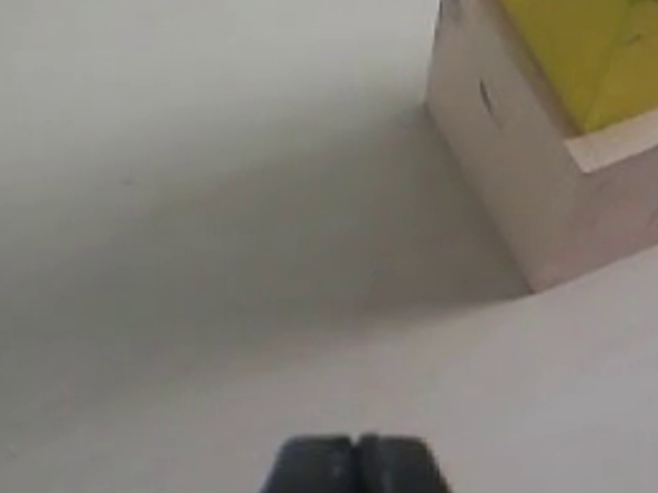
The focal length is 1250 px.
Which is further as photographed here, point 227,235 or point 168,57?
point 168,57

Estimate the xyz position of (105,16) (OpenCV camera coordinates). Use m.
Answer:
(-0.079, -0.081, 0.441)

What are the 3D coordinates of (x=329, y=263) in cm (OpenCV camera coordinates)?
(0.0, 0.5, 39.9)

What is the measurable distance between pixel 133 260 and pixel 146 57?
79 millimetres

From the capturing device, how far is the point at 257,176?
0.413 m

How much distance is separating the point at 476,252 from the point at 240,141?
0.088 meters

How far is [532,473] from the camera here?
36.9 cm

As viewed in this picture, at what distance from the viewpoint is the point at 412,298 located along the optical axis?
394 mm

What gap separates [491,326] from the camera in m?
0.390

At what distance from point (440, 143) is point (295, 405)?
0.104m

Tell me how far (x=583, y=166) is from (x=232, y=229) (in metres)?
0.126

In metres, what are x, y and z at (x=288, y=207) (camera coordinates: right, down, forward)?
(-0.013, -0.013, 0.408)

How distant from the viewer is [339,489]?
0.104 metres

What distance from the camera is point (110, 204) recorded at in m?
0.407

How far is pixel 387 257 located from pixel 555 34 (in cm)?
10.7

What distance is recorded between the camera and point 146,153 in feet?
1.365

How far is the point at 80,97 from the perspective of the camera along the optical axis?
42.6 centimetres

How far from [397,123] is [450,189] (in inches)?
1.22

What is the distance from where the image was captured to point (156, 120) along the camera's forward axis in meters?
0.422
